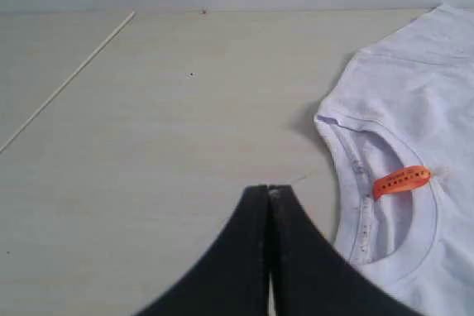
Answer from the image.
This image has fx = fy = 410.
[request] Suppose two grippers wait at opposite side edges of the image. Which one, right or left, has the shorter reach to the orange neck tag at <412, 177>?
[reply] Right.
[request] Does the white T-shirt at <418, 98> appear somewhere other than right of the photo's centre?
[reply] No.
